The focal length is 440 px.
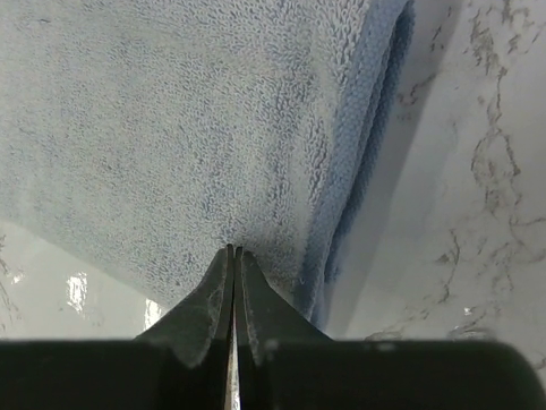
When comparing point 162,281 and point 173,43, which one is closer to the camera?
point 173,43

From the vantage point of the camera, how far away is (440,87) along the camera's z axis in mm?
123

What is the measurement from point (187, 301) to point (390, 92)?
80 mm

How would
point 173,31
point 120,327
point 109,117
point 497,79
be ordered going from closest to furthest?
1. point 497,79
2. point 173,31
3. point 109,117
4. point 120,327

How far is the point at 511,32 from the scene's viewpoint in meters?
0.112

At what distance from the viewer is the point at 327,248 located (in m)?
0.139

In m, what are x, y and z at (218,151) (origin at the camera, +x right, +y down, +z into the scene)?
(-0.018, -0.018, 0.147)

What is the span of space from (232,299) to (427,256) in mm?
66

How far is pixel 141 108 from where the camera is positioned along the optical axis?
0.517 feet

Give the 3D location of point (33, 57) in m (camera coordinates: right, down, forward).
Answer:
(-0.099, -0.061, 0.174)

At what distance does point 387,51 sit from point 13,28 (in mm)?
152

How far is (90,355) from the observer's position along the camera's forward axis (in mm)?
33

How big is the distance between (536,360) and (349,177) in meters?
0.076

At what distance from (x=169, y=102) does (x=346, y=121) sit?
0.065 meters

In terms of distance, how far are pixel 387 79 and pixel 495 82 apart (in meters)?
0.027

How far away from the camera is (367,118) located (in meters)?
0.124

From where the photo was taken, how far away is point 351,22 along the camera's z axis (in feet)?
0.363

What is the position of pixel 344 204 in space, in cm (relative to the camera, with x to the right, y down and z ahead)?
(2.1, 0.0, 13.4)

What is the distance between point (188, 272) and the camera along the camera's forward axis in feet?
0.546

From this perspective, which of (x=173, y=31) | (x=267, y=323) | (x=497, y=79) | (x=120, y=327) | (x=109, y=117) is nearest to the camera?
(x=267, y=323)

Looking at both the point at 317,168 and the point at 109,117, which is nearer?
the point at 317,168

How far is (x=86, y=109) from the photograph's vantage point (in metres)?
0.170

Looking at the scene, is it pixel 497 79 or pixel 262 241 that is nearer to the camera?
pixel 497 79
